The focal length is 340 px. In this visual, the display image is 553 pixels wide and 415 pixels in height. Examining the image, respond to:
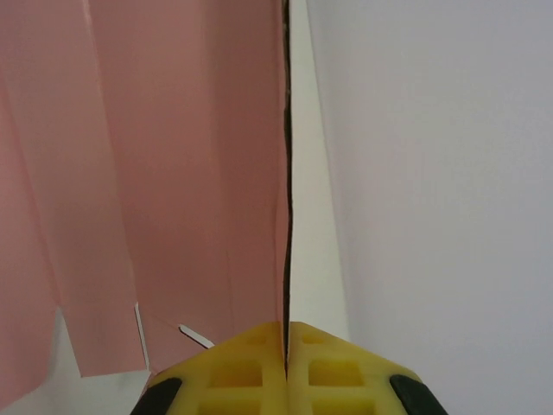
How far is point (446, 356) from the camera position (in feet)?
1.690

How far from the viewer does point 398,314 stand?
1.758ft

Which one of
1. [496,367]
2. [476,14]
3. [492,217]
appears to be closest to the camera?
[476,14]

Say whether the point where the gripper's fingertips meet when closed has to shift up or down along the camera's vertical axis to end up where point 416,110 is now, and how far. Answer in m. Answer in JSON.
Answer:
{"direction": "up", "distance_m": 0.162}

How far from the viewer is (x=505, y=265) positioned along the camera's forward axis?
17.14 inches

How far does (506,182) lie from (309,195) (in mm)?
242

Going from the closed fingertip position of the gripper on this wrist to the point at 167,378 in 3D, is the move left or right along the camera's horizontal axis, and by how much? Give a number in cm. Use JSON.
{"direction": "left", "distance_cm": 2.2}

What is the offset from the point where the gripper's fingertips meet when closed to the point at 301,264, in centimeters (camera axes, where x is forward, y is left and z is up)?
(33.1, -2.8, -3.6)

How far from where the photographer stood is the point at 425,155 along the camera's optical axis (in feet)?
1.471

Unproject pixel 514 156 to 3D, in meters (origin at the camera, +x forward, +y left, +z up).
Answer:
(0.398, -0.282, 0.060)

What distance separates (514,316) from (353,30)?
0.440 meters

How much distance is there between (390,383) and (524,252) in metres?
0.462

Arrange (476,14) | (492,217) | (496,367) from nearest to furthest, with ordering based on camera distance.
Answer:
(476,14) → (492,217) → (496,367)

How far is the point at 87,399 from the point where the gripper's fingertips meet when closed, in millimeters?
174

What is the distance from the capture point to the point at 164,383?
62mm

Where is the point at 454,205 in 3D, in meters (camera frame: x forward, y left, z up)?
(0.448, -0.235, 0.002)

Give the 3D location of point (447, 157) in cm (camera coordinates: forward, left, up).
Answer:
(43.6, -21.9, 6.4)

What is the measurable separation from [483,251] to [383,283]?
15.2cm

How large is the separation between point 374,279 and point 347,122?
25.0cm

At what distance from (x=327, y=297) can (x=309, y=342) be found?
0.431 m

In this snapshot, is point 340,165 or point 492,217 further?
point 340,165

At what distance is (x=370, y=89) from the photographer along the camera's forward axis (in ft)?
1.509

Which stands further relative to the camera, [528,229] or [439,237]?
[439,237]

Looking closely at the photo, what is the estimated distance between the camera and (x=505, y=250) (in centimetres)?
43.1

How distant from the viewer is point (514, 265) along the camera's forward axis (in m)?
0.430

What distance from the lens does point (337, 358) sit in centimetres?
7.1
